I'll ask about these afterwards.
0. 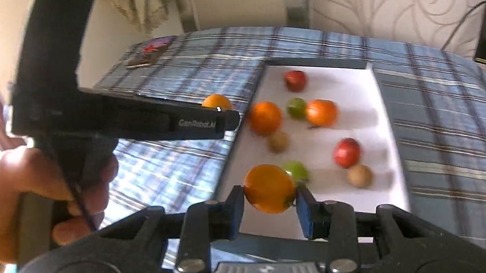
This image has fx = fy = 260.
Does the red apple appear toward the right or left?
right
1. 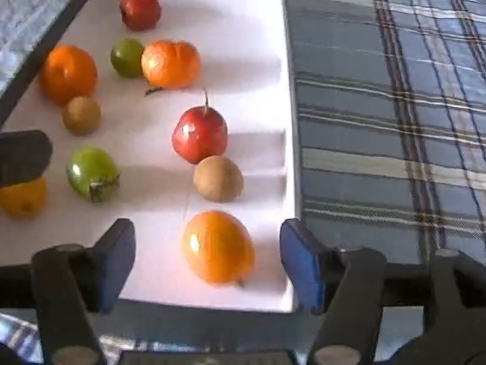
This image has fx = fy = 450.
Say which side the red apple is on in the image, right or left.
left
